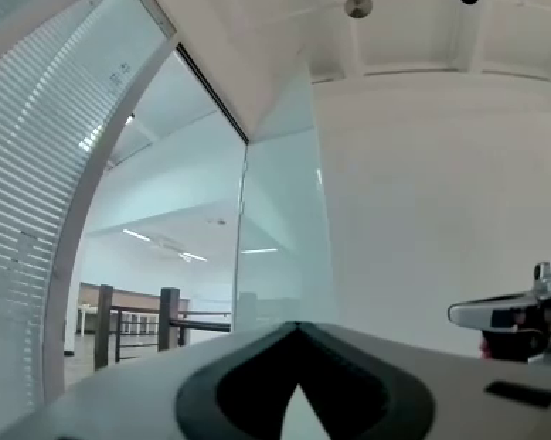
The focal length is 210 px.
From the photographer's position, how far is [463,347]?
35.42 inches

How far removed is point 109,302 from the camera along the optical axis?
2.397 metres

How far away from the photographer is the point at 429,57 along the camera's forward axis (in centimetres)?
175.6

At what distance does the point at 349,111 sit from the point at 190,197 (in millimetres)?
1936

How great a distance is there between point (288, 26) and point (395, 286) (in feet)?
8.657

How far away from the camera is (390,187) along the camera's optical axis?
4.625 feet

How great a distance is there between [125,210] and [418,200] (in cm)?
352.6

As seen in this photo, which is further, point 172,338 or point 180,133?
point 180,133

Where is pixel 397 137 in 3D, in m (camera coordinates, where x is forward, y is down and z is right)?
(1.543, -0.698, 1.009)

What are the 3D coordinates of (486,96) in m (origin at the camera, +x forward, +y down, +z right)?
(1.363, -1.277, 2.105)

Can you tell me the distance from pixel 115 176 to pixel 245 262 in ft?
11.374

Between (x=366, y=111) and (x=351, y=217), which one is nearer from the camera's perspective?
(x=351, y=217)

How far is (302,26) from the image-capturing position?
1.774 m

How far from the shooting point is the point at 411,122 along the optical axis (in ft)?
5.115

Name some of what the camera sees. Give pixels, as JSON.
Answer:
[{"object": "door pane", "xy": [281, 239]}]

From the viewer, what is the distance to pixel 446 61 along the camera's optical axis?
1.716 m

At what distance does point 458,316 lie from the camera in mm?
172
